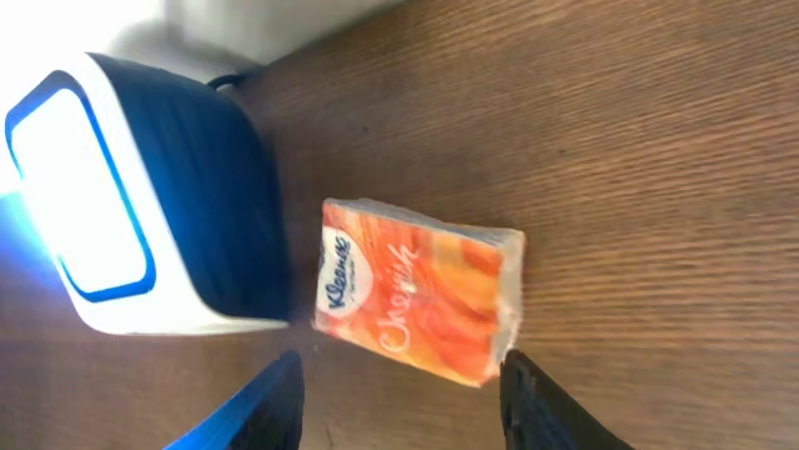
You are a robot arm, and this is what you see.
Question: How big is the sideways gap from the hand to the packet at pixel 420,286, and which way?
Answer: Right by 8mm.

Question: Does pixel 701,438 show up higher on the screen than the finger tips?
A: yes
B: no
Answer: B

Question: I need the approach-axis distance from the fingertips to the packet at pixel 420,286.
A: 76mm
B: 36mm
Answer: B

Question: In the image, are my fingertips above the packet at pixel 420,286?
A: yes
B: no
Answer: B

